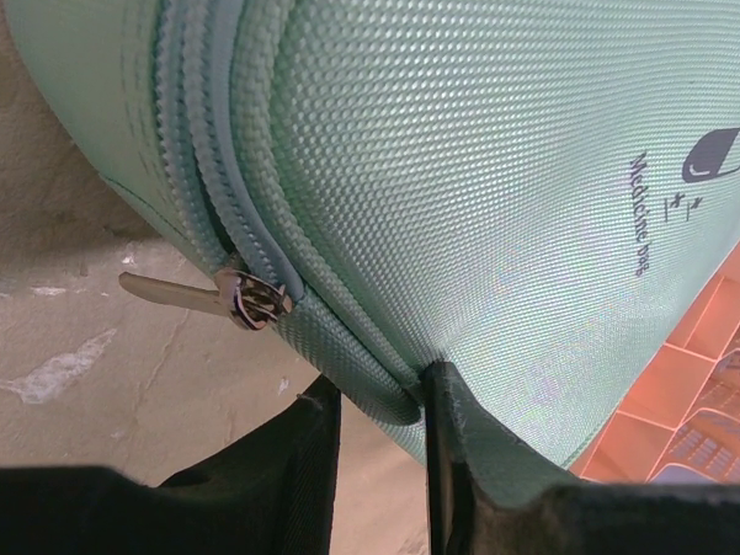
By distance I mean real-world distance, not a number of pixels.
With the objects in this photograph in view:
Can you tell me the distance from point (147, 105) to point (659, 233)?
0.534ft

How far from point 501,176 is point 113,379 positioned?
0.135 meters

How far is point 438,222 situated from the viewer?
0.366 ft

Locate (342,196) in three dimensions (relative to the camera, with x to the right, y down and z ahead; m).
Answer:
(-0.005, -0.015, 0.096)

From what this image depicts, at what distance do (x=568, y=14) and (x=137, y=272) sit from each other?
133 mm

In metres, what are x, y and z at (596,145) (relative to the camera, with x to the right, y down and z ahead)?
(0.058, -0.034, 0.131)

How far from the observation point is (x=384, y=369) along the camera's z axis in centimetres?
12.9

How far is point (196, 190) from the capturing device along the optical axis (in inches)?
3.56

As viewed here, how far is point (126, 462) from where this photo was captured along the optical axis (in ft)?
0.626

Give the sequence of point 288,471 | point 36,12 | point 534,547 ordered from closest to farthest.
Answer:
point 534,547
point 288,471
point 36,12

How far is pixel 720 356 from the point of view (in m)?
0.466

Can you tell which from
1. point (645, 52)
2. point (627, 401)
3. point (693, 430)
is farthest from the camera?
point (693, 430)

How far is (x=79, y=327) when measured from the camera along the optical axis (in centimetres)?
15.8

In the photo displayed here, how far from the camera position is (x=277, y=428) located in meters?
0.100

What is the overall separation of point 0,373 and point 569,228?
0.159 m

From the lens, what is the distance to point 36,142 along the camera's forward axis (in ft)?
0.429

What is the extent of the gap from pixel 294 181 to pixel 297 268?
0.059ft

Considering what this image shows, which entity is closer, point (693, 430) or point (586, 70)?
point (586, 70)

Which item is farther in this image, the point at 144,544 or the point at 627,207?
the point at 627,207

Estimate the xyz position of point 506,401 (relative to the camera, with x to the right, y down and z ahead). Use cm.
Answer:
(4.5, 4.1, 16.9)

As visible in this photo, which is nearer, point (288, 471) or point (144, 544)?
point (144, 544)

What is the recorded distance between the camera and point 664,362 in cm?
48.2

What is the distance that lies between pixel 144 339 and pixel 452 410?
10.9 centimetres
